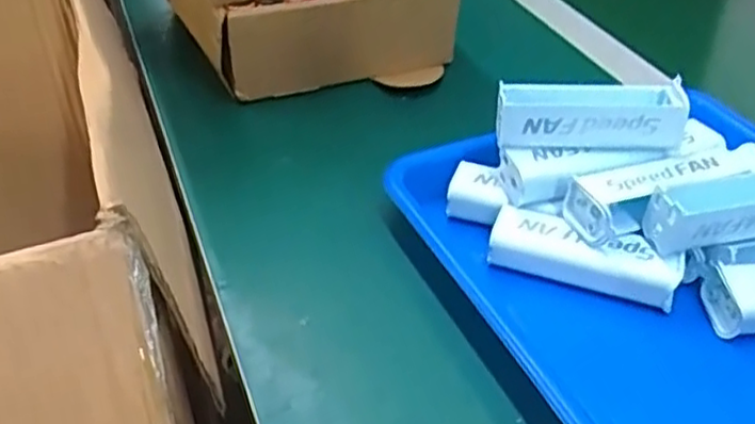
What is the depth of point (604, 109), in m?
0.409
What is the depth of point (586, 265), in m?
0.397
